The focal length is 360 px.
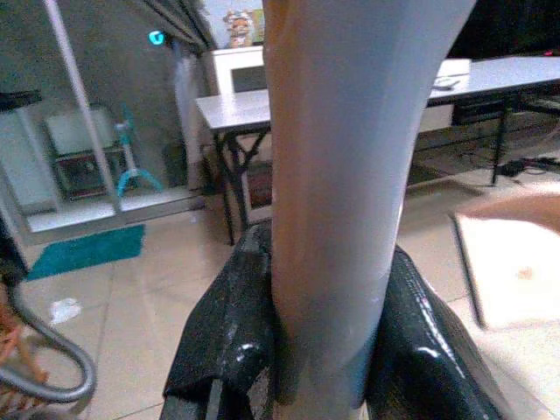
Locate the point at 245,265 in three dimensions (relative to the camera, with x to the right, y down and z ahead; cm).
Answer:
(-0.7, 1.0, 6.8)

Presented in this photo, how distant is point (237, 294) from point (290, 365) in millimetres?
18

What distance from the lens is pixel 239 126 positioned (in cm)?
88.1

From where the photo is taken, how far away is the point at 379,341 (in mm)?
63

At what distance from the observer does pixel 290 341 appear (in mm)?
64

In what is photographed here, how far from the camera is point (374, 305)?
60 millimetres

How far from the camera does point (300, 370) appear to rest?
66 millimetres

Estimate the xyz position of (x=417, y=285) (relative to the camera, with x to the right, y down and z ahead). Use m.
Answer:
(0.025, 0.014, 0.066)

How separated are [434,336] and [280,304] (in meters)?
0.026

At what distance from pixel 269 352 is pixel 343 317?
0.52 inches

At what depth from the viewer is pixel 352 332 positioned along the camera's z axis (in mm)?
61

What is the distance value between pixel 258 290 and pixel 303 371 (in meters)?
0.018

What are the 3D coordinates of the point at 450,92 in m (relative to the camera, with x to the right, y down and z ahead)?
(0.471, -0.341, 1.009)

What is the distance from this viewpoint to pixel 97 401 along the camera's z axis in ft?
3.122

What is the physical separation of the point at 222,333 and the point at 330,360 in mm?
20

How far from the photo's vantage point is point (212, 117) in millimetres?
969

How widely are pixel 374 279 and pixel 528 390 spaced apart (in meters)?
1.089

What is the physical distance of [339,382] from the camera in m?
0.065
